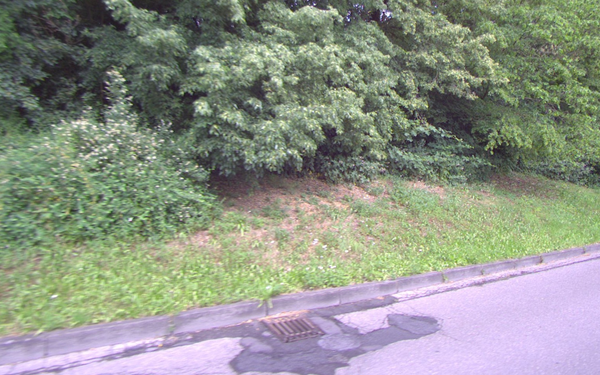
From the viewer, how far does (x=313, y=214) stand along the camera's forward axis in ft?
22.9

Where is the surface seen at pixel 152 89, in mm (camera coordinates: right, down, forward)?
(-2618, -1679, 6818)

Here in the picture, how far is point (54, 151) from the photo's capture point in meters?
4.95

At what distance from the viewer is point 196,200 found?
587 centimetres

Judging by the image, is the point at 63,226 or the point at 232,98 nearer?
the point at 63,226

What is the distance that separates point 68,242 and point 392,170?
847cm

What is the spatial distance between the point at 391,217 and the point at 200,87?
14.2 ft

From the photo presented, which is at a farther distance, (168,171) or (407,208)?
(407,208)

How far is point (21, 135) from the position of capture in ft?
20.7

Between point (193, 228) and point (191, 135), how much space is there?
1411mm

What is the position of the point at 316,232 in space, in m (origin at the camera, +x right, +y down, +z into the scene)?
(0.28, 0.72, 6.45)

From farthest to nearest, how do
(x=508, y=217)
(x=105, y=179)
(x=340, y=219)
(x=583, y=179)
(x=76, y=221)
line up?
(x=583, y=179) > (x=508, y=217) > (x=340, y=219) > (x=105, y=179) > (x=76, y=221)

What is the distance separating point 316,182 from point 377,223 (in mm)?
2051

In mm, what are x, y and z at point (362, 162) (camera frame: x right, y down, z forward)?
(1570, -611, 9579)

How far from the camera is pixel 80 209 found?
503 cm

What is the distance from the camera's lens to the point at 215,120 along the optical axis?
19.3 ft

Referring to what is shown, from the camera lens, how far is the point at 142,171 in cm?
564

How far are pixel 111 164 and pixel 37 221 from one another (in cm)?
110

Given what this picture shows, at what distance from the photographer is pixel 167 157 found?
247 inches

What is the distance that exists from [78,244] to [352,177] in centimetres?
620

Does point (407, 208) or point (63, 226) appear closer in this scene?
point (63, 226)

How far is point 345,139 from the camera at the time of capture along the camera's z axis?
7.49 m

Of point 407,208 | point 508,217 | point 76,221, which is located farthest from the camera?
point 508,217
